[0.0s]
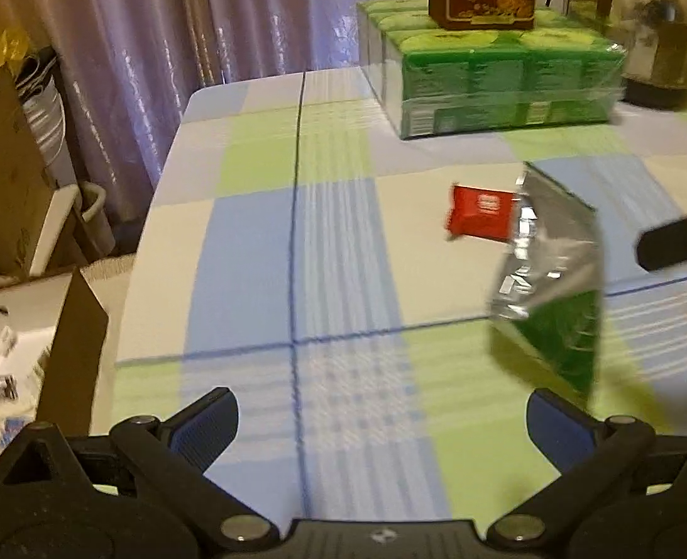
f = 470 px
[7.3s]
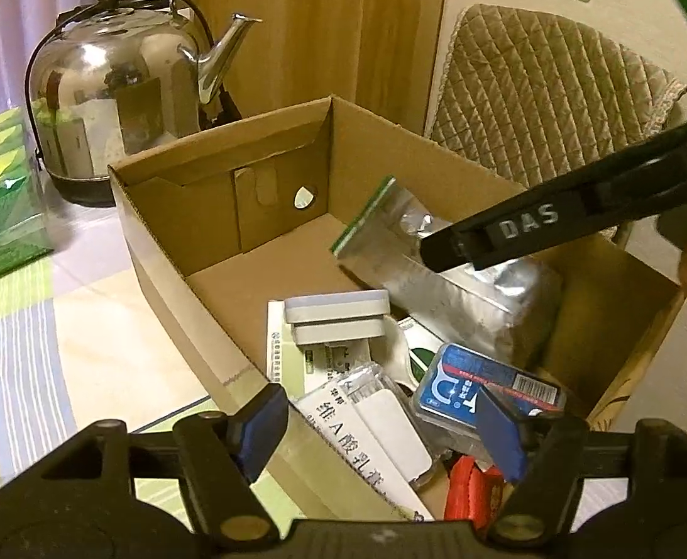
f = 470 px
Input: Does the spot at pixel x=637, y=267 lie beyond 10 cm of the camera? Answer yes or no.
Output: yes
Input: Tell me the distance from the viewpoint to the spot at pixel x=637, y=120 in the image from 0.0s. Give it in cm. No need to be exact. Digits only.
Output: 48
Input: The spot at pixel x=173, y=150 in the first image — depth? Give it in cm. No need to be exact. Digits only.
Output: 48
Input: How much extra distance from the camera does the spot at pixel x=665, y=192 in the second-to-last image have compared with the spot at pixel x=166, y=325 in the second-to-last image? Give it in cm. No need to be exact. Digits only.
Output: 6
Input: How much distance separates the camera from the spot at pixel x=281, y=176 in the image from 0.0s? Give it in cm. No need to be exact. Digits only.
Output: 43
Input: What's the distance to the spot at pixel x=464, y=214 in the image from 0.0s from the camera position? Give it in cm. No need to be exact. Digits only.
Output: 34
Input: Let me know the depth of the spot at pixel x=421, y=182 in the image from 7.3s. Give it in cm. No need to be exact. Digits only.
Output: 36
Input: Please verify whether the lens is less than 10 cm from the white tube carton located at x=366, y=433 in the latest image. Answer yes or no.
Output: no
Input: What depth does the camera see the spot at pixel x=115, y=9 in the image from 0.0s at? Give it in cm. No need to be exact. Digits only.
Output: 109
